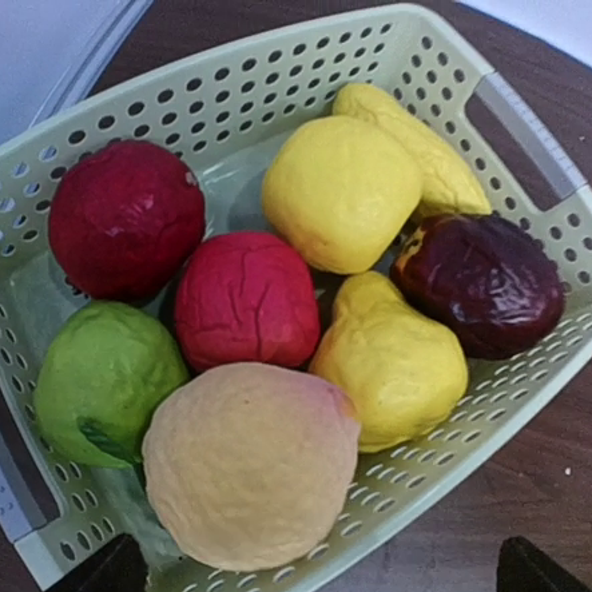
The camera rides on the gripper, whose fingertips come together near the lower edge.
distance left right from fingers to the pale green slotted plastic basket at pixel column 278, row 62 (centimeters)?
left 2.2

Within 4 centimetres, is the end effector aimed at the peach-coloured round fruit at pixel column 251, row 461?
yes

What's the vertical misalignment between the gripper heading and the pale green slotted plastic basket at pixel column 278, row 62, seen in the wrist cam (centimeters)?
up 13.0

